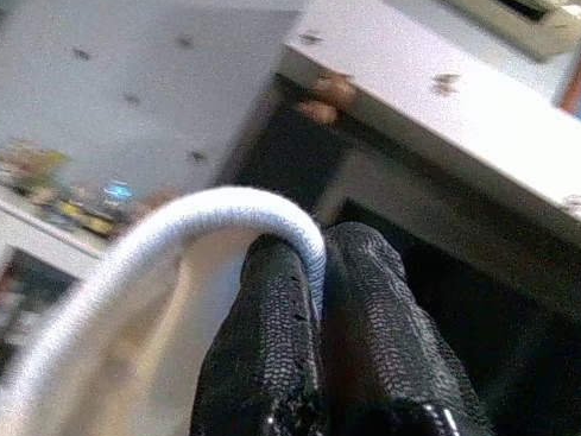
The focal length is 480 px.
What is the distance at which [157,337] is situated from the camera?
0.10 m

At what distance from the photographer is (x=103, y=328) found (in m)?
0.08

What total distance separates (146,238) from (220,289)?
2.8cm

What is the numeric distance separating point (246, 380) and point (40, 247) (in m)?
1.20

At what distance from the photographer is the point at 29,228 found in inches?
43.11

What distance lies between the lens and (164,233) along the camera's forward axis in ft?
0.25

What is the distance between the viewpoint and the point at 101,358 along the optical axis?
0.08 metres

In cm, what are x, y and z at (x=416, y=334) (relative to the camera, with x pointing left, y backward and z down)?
(-1.6, -6.4, 1.5)

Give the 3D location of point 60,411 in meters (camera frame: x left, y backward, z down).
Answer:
(0.038, -0.078, 0.032)

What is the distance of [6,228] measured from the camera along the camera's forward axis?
1.09 metres

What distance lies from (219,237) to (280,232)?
0.01m

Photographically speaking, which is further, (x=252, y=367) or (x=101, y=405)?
(x=101, y=405)

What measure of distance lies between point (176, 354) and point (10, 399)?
3.4 centimetres

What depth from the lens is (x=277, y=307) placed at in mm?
66

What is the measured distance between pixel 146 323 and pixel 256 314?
0.114 feet

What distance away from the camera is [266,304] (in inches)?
2.61

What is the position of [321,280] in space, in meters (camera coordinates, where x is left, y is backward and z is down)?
(-0.005, -0.083, 0.011)

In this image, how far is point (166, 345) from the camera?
0.321 feet

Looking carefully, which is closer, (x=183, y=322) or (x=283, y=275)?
(x=283, y=275)
